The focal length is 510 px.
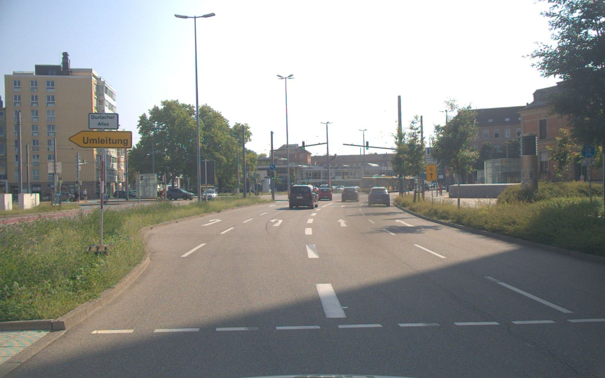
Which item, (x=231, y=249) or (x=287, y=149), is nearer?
(x=231, y=249)

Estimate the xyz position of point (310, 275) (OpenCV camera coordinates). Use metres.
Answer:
(0.05, 1.53, 9.08)

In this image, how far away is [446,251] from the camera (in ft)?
41.5

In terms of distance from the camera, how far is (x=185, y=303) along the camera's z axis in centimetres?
688

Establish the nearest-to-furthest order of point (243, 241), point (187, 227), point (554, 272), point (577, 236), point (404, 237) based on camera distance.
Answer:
point (554, 272) < point (577, 236) < point (243, 241) < point (404, 237) < point (187, 227)

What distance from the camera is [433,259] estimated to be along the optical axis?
1132 centimetres

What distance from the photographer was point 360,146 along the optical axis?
180ft

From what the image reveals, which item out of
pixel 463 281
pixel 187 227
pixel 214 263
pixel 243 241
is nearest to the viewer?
pixel 463 281

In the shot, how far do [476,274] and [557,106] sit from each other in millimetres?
5231

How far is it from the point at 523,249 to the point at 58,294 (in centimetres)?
1076

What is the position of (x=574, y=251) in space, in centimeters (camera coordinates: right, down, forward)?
(621, 146, 1183)

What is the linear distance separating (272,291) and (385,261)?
3869 mm

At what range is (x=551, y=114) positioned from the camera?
12.5 meters

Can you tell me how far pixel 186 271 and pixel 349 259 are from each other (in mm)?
3649

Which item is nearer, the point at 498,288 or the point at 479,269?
the point at 498,288

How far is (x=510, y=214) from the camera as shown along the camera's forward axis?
16389 millimetres

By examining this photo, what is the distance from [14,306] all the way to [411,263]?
7.30 m

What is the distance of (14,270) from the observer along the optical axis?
7.00 metres

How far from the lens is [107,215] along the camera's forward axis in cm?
1730

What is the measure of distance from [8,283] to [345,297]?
15.3 feet

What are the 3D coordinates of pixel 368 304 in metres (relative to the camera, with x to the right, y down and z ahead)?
(0.82, 1.51, 6.83)

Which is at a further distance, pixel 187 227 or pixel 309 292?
pixel 187 227

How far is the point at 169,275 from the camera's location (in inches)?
357
